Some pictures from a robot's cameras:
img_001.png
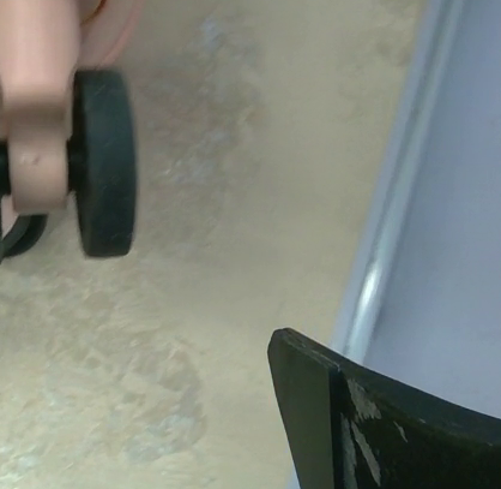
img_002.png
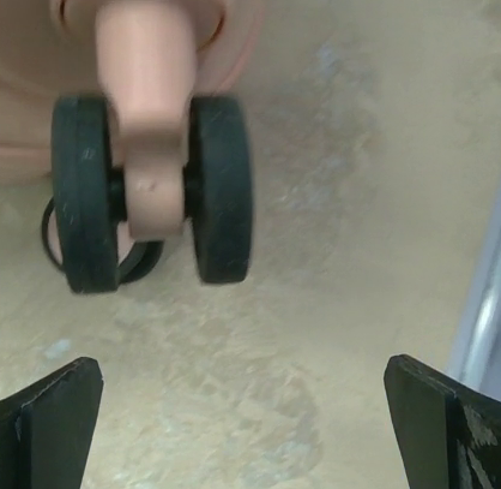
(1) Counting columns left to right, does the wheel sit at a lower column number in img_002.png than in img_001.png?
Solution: no
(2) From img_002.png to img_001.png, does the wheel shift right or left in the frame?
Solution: left
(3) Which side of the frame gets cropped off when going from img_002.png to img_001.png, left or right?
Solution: left
